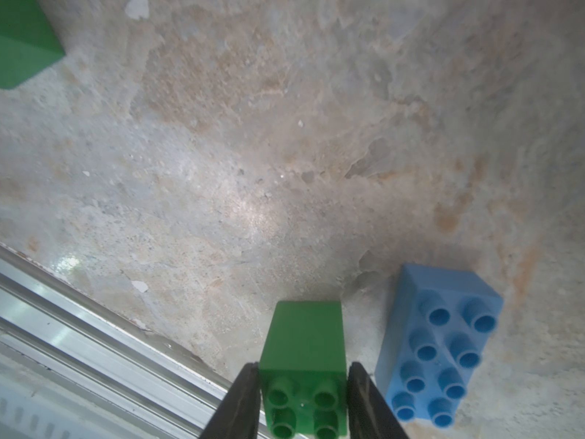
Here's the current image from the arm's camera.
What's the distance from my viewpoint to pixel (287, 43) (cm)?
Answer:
9.0 centimeters
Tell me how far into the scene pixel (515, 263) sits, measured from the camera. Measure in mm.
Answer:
100 millimeters
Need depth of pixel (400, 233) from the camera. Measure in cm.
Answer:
10.3 centimeters
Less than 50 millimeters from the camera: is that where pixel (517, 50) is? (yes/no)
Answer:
No
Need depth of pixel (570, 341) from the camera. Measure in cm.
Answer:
10.5 centimeters
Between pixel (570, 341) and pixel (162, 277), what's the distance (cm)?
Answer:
19.7 centimeters
